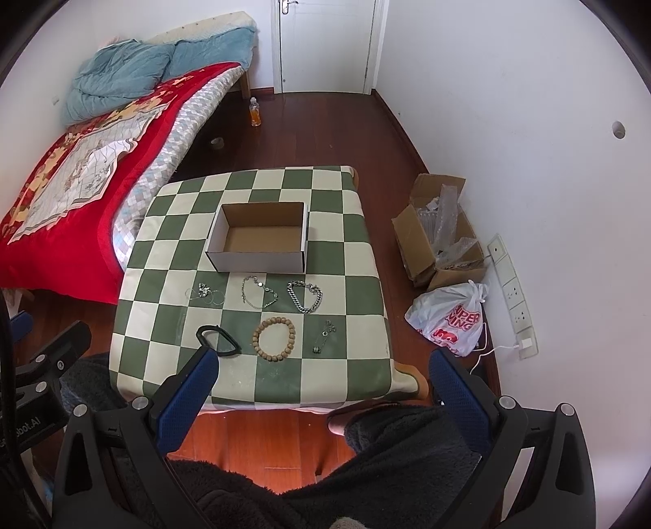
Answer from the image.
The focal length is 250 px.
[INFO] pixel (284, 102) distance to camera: 1854 millimeters
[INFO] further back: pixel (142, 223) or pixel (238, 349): Pixel (142, 223)
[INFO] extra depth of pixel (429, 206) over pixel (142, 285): 559 millimeters
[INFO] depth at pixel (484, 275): 862 millimeters
